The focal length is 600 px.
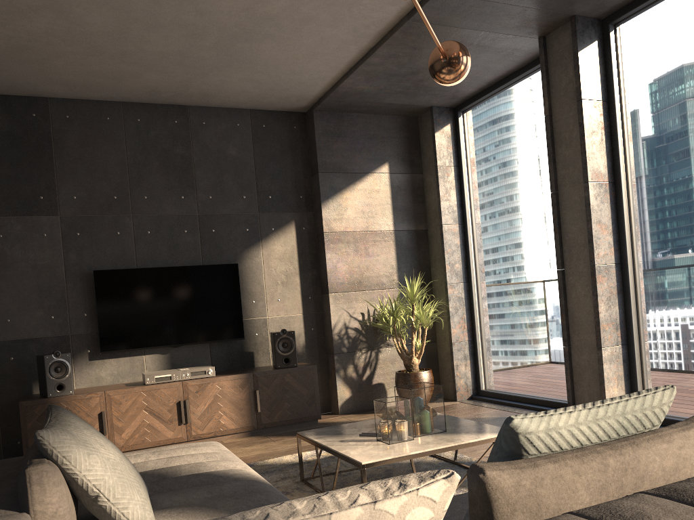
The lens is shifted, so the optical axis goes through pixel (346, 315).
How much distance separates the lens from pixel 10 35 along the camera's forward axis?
13.1 feet

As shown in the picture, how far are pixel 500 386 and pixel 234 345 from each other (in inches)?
103

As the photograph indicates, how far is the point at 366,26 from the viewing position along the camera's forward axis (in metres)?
4.30

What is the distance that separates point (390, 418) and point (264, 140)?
3.70m

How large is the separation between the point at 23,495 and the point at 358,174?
16.2 ft

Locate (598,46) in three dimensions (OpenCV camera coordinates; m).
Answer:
(1.84, -1.97, 4.38)

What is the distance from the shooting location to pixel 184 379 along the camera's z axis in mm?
5042

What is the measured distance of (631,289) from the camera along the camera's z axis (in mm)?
4376

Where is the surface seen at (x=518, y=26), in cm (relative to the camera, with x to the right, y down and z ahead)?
(127, -213, 441)

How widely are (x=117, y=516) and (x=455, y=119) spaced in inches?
211

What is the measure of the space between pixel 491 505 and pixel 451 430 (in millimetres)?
2112

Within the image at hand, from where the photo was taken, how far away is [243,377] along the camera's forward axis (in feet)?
17.1

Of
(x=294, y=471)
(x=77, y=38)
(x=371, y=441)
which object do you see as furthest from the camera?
(x=77, y=38)

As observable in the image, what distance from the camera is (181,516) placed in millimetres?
2062

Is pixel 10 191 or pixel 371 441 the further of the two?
pixel 10 191

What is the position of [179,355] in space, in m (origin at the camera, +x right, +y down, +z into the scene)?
(-1.53, 0.38, 5.49)

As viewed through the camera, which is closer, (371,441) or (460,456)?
(371,441)

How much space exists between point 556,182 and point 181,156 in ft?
10.9

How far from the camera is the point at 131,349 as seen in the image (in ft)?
17.2

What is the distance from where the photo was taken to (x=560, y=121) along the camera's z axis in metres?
4.55

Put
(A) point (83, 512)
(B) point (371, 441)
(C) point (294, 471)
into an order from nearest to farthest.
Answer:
(A) point (83, 512) < (B) point (371, 441) < (C) point (294, 471)

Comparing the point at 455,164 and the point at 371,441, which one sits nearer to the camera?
the point at 371,441

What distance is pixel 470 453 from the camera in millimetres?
4034
